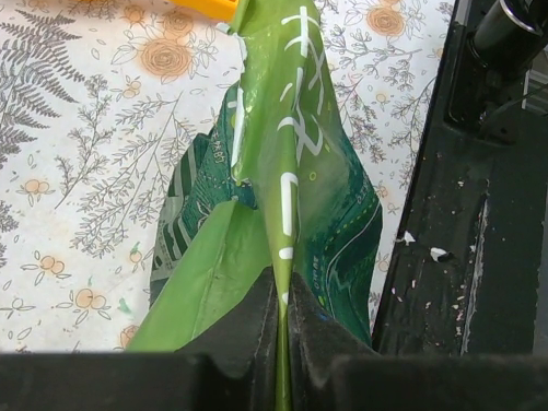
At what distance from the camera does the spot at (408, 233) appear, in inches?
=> about 13.6 inches
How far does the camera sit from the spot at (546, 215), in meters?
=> about 0.366 meters
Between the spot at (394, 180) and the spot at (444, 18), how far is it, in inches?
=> about 8.3 inches
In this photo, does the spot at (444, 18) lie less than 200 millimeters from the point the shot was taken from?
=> no
